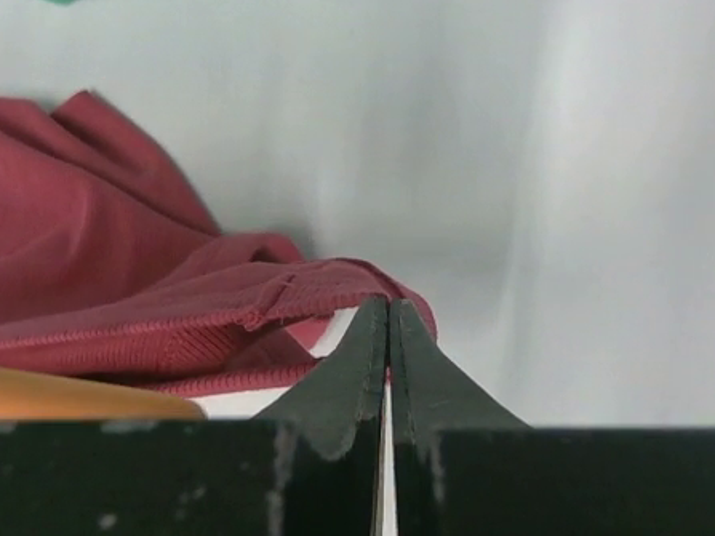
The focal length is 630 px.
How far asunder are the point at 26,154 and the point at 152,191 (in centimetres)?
6.4

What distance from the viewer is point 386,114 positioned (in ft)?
0.937

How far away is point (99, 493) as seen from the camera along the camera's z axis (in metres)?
0.034

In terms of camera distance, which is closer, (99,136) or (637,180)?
(637,180)

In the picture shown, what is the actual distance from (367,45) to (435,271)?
110 millimetres

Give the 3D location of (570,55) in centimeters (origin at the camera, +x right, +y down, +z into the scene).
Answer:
(9.0, -9.0, 25.6)

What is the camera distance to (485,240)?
0.271m

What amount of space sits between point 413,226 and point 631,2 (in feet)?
0.432

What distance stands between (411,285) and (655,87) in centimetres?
13.2

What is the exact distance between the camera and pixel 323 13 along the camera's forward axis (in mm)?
296

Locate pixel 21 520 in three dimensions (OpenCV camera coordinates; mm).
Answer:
(-17, 13, 33)

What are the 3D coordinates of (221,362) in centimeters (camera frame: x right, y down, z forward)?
(-3.9, 2.7, 18.6)

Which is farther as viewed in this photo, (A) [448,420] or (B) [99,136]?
(B) [99,136]

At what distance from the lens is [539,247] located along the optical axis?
26.3 centimetres

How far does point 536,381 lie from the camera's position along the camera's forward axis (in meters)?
0.264

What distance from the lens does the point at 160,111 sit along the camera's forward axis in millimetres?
329

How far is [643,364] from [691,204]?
0.221 ft

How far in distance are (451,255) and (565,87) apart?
3.42 inches

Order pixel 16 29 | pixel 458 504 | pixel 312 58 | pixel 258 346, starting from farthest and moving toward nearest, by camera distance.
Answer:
pixel 16 29
pixel 312 58
pixel 258 346
pixel 458 504

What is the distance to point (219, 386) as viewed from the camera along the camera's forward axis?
185 millimetres

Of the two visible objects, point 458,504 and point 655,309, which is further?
point 655,309

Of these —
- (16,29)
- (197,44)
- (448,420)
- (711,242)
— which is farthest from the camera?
(16,29)

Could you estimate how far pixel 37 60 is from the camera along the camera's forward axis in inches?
14.08
